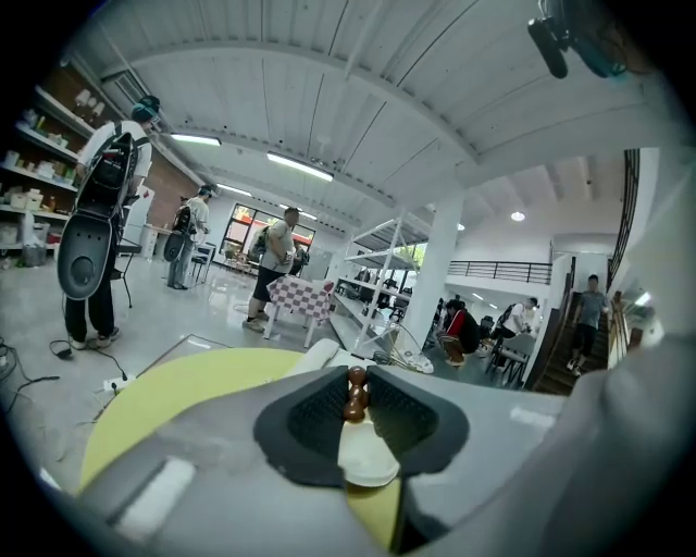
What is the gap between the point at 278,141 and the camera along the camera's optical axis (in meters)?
2.12

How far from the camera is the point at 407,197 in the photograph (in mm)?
2567

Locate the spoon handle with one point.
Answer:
[353,394]

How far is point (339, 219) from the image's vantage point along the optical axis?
169.40 inches

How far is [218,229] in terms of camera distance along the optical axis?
4.01m

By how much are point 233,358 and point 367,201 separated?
3.66 meters

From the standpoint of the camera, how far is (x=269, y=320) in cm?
178.8

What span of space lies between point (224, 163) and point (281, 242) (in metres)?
3.61

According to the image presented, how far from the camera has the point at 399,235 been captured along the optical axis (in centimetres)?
177.6

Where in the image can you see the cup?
(369,462)

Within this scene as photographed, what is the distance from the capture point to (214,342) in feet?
4.14

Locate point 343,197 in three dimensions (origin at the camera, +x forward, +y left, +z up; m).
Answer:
(3.508, 0.172, 1.895)

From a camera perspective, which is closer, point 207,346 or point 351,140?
point 207,346

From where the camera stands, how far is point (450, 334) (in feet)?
6.83

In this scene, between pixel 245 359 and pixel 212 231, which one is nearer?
pixel 245 359

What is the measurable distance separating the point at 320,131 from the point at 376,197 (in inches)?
59.60

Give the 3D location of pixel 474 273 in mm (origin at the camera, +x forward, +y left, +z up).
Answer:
(5035, -4415, 238)

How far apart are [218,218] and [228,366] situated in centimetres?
564.8

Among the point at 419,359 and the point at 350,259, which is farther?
the point at 350,259
